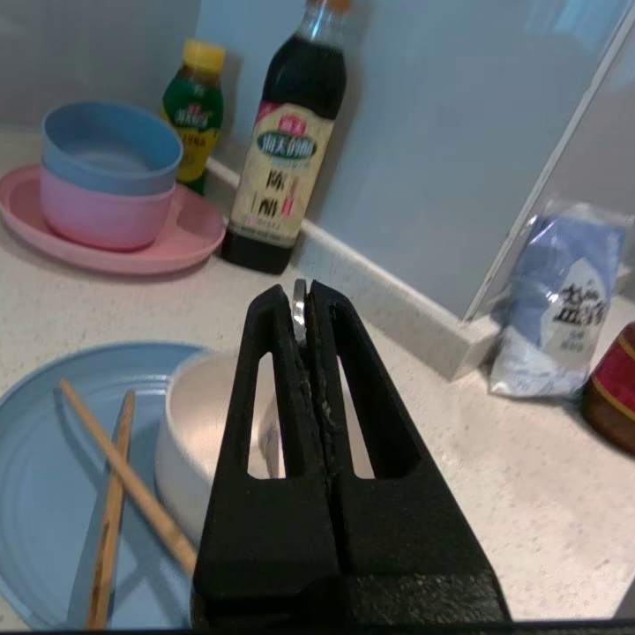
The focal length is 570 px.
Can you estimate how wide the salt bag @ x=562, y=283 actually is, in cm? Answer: 7.6 centimeters
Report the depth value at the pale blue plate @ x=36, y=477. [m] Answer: 0.272 meters
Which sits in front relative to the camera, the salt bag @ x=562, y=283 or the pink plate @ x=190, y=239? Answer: the salt bag
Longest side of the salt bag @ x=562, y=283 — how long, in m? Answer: 0.160 meters
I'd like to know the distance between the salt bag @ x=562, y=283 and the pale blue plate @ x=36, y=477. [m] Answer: 0.399 meters
